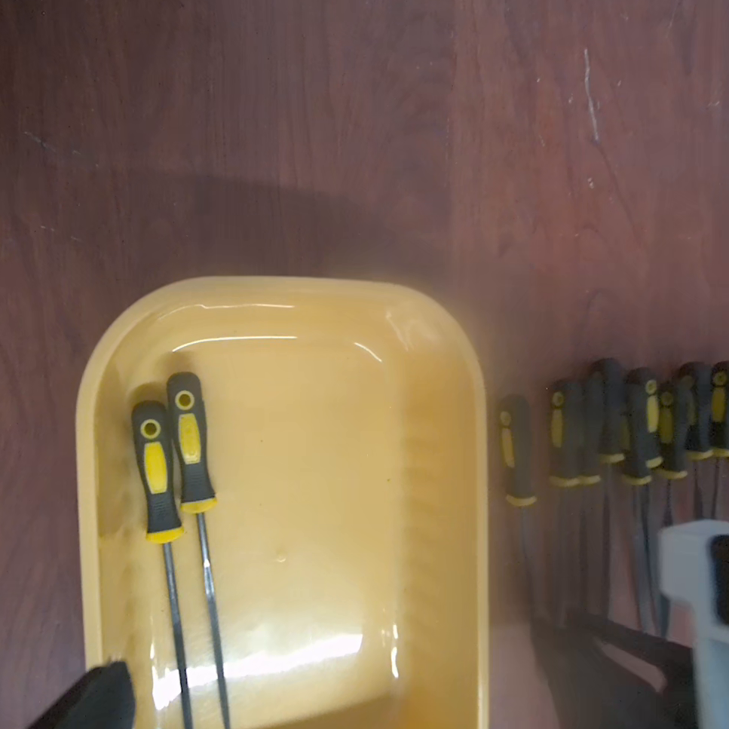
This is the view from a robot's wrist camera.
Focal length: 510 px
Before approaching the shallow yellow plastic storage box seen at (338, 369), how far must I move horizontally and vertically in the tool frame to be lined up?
Left by 0.7 cm, then down by 2.7 cm
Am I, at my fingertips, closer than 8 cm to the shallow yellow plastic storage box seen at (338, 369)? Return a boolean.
False
